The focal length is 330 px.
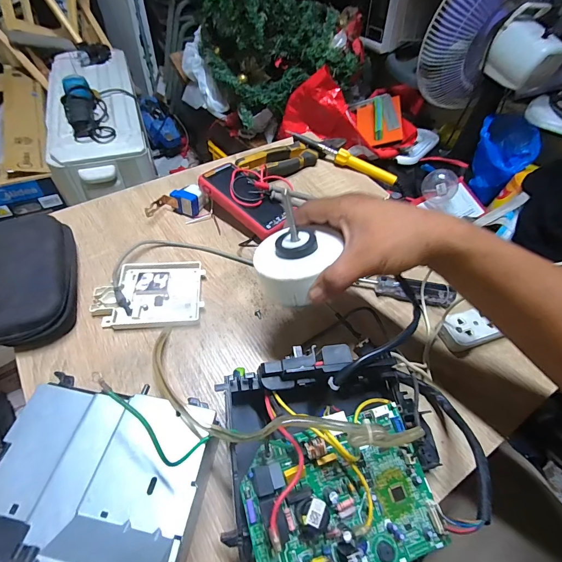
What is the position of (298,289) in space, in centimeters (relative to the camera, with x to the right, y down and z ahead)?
(1.5, 0.8, 30.1)

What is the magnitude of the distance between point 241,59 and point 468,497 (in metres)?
1.387

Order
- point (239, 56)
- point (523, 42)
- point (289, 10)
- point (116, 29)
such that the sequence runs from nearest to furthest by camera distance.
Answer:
point (523, 42) < point (289, 10) < point (239, 56) < point (116, 29)

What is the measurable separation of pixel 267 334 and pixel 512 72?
37.25 inches

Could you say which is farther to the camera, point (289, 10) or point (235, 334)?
point (289, 10)

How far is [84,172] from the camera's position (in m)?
0.933

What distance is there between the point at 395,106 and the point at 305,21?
0.391 metres

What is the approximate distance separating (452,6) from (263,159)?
65.9 cm

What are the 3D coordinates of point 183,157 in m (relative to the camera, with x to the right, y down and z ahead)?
(-0.526, -0.656, 1.773)

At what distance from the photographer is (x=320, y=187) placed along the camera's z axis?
0.600 metres

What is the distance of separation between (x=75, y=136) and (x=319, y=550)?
111.4cm

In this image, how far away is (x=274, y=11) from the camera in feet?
3.237

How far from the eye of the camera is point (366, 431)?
24.7cm

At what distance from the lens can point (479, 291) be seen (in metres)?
0.296

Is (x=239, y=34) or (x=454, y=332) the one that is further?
(x=239, y=34)

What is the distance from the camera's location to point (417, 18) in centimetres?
112.2

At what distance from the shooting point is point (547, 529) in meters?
0.415

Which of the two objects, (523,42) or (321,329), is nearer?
(321,329)

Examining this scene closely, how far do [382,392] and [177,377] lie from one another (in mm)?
229

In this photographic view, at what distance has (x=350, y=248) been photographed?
28.7 centimetres

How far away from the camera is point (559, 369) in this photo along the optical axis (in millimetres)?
286

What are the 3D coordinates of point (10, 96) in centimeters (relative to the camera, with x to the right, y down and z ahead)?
(-110.4, -74.6, 133.4)

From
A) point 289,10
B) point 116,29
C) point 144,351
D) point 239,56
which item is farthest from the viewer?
point 116,29
